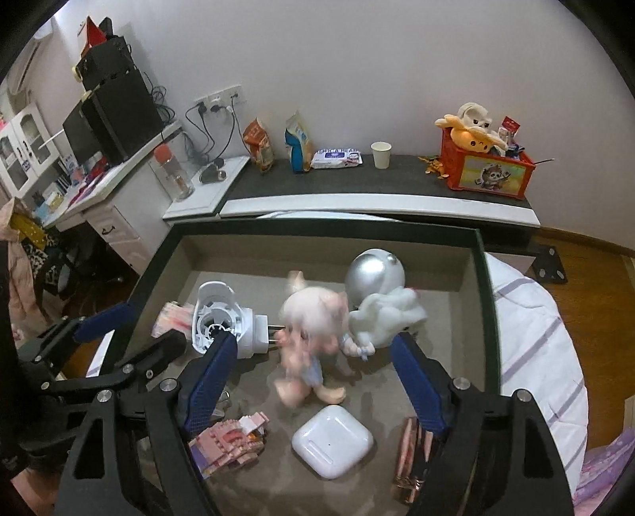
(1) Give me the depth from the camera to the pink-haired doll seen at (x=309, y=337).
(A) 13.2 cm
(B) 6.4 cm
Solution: (A) 13.2 cm
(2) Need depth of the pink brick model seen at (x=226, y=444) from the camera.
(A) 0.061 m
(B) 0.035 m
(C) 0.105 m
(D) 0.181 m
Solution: (C) 0.105 m
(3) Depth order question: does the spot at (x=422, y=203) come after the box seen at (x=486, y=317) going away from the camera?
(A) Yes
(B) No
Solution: (A) Yes
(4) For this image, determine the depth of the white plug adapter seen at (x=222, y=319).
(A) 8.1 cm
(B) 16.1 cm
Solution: (B) 16.1 cm
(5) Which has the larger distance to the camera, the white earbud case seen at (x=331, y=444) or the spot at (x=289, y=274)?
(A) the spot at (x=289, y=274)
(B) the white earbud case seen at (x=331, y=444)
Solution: (A) the spot at (x=289, y=274)
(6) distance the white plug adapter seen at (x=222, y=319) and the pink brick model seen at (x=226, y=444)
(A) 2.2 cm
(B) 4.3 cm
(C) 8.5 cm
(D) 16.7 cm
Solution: (C) 8.5 cm
